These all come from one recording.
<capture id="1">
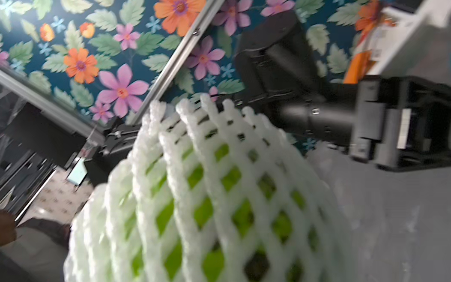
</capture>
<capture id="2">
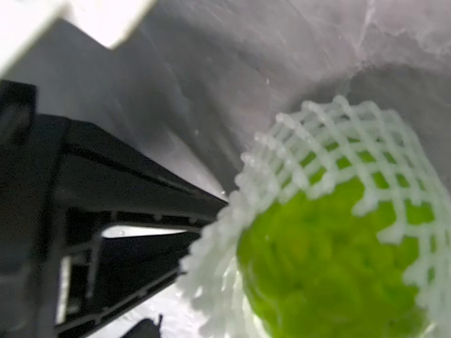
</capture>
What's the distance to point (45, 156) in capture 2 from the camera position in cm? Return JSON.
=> {"value_cm": 11.9}
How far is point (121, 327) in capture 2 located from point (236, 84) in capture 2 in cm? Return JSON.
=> {"value_cm": 14.0}
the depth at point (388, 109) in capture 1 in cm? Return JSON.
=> {"value_cm": 22.2}
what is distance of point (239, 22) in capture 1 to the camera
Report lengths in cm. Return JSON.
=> {"value_cm": 66.4}
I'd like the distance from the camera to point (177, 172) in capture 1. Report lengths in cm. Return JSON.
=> {"value_cm": 7.4}
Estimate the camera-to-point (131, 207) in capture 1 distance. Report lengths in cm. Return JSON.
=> {"value_cm": 7.3}
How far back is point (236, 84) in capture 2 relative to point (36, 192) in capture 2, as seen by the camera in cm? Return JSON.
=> {"value_cm": 5.1}
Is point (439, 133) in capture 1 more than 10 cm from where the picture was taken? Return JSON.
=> {"value": true}
